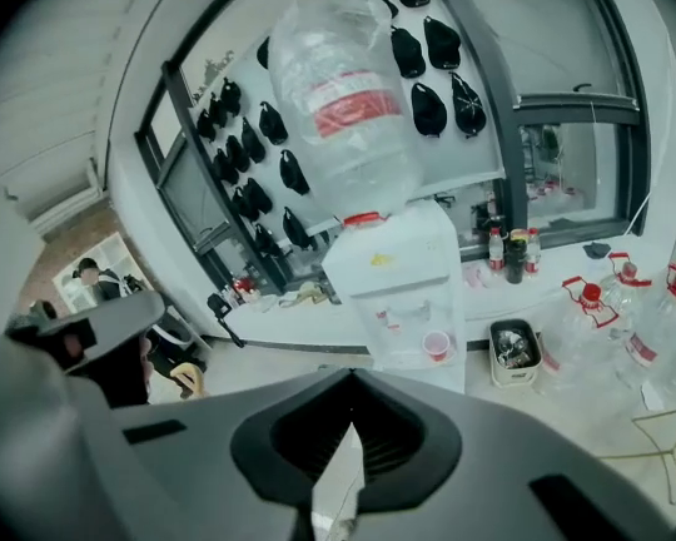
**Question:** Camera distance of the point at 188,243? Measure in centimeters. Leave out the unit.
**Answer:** 174.0

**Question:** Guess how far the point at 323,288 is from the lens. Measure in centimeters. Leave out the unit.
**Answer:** 108.7

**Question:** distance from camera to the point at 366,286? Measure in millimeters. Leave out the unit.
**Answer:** 427

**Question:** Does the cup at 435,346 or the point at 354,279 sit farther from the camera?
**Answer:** cup at 435,346

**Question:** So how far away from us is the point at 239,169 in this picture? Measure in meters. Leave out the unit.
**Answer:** 1.133

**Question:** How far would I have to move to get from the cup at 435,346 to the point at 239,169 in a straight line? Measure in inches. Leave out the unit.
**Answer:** 57.3

